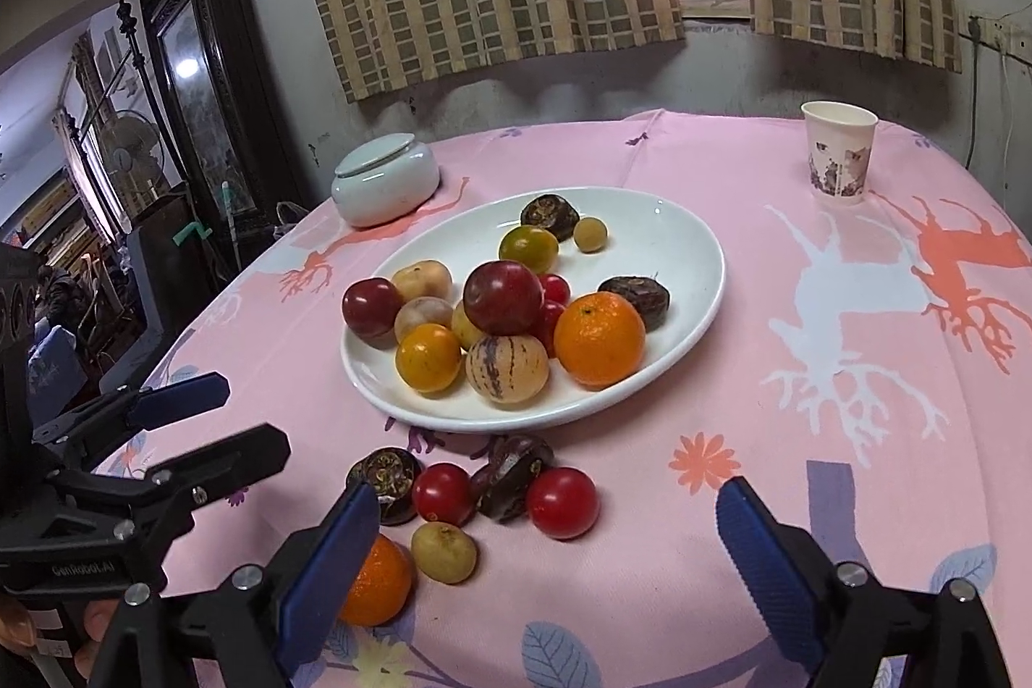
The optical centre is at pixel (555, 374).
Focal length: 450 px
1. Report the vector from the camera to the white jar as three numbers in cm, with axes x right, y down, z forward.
-19.0, -21.0, 45.5
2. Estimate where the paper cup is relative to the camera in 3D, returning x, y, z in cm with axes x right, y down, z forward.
23.7, -18.8, 27.3
